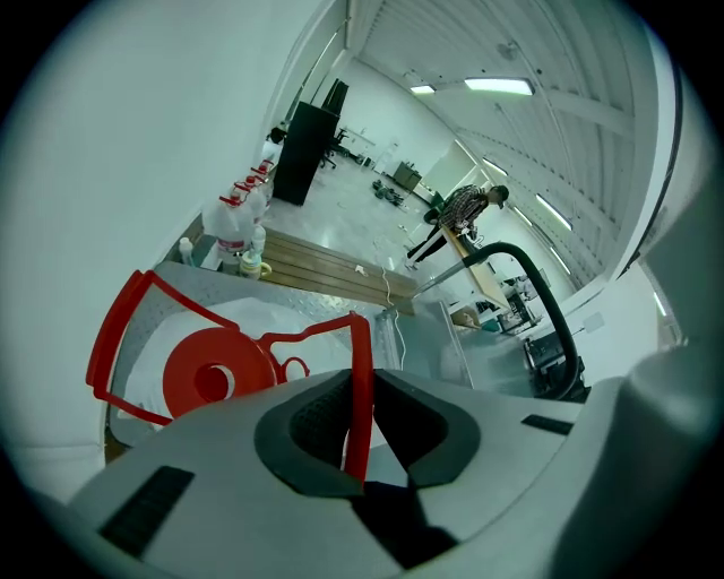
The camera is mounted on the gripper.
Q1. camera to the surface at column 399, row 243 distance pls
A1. It's about 268.1 centimeters away.

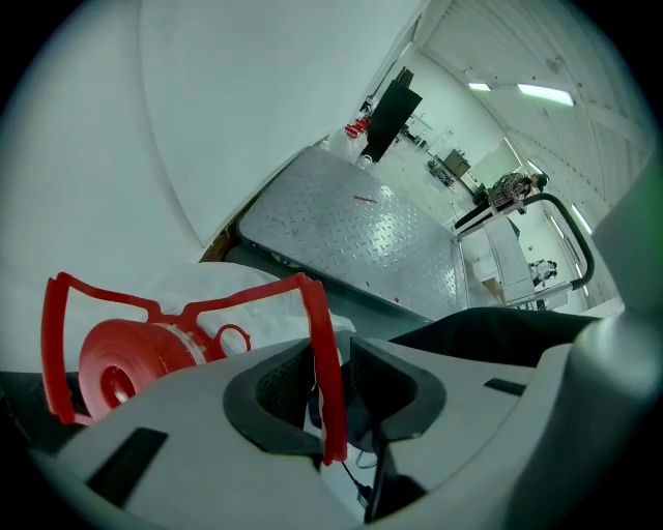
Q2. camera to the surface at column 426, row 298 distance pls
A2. It's about 57.0 centimeters away.

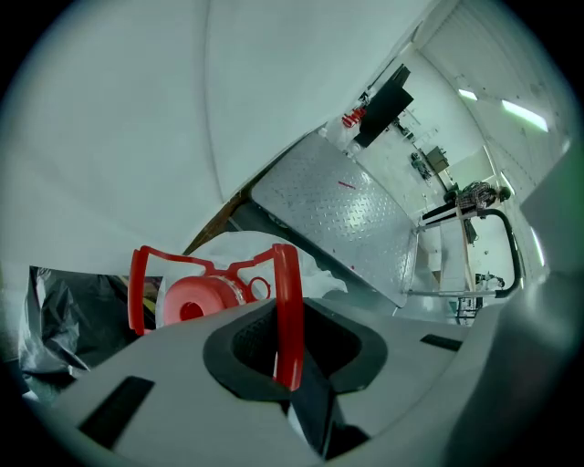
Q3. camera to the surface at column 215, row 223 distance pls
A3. It's about 53.8 centimeters away.

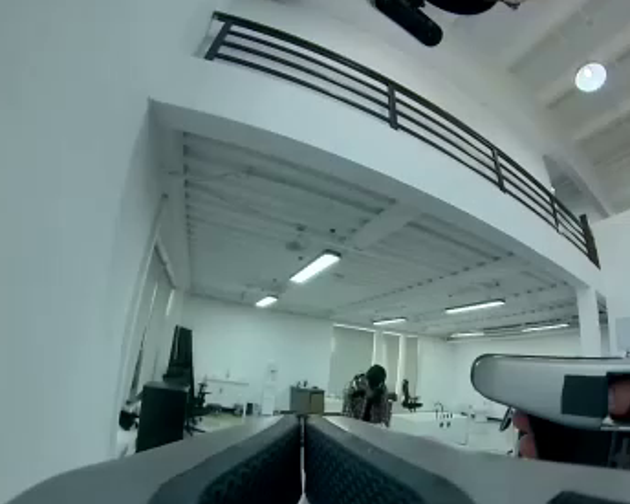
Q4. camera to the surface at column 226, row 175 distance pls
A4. It's about 229.6 centimeters away.

